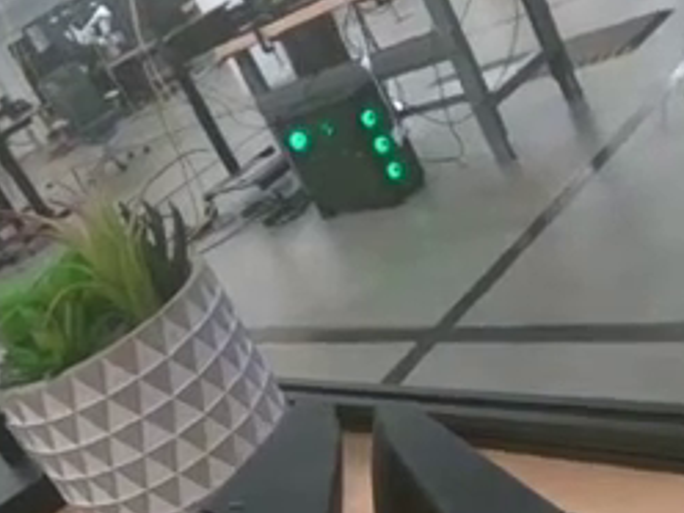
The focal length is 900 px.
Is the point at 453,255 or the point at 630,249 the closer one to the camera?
the point at 630,249

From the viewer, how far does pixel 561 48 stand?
3.39 meters

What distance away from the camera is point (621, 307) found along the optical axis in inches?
86.75

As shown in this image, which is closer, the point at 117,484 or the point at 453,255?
the point at 117,484

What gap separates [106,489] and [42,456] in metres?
0.04

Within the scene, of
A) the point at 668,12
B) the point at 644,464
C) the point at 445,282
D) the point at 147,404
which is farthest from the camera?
the point at 668,12

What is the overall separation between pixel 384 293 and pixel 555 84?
1.42 metres

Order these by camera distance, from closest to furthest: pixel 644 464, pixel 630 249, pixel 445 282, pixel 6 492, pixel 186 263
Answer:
1. pixel 644 464
2. pixel 186 263
3. pixel 6 492
4. pixel 630 249
5. pixel 445 282

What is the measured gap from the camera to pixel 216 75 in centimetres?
386.9

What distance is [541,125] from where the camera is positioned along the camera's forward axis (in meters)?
3.51

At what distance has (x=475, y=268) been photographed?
275.4 cm

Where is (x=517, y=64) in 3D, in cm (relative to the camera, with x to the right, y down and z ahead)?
(63.9, -70.4, 338.6)

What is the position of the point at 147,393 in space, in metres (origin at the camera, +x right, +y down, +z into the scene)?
(-0.093, 0.065, 0.417)

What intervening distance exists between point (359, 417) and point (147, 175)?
3734 mm

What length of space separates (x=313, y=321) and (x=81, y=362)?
2.57 meters

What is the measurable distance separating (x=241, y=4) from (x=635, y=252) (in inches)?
79.09

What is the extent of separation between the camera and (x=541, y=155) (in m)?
3.32

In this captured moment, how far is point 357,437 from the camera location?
0.49 meters

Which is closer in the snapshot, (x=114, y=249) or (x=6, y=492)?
(x=114, y=249)

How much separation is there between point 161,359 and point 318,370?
2.23 meters

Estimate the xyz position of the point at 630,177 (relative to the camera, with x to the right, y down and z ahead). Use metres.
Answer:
(0.884, -0.239, 2.840)

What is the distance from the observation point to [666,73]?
3.40m

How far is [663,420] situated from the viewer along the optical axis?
1.175 feet
